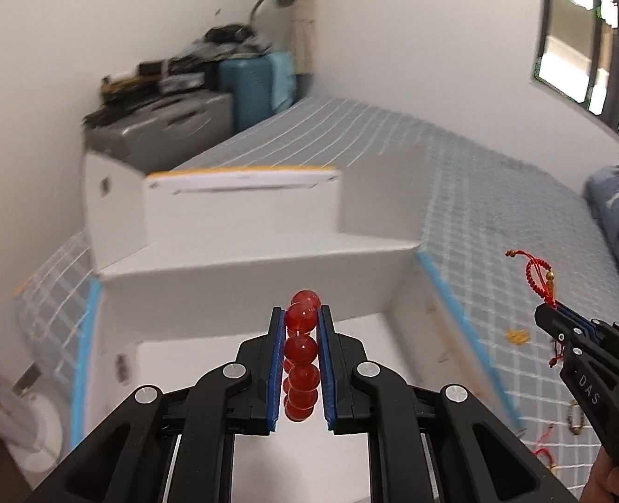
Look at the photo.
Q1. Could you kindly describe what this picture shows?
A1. A black gripper holds a string of red beads over an open white box on a bed with a grey checked cover, with suitcases in the background and another gripper holding a red bracelet at the right.

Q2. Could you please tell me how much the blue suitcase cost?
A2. Sorry, the photo can't show that.

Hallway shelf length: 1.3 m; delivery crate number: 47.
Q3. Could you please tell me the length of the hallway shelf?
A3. The hallway shelf is 1.3 m long.

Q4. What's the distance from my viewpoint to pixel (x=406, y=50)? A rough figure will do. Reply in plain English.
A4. From the lens, pixel (x=406, y=50) is about 928mm away.

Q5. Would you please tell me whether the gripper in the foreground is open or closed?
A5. The gripper is closed on a string of red beads.

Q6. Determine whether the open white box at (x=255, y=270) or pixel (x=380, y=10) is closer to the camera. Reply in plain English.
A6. Between pixel (x=380, y=10) and the open white box at (x=255, y=270), the nearer to the camera turns out to be the open white box at (x=255, y=270).

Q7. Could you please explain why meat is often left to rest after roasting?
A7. Resting helps the meat keep more of its juices when it is cut.

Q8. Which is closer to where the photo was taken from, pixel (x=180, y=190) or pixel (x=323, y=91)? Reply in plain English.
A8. Of pixel (x=180, y=190) and pixel (x=323, y=91), the shallower in depth is pixel (x=180, y=190).

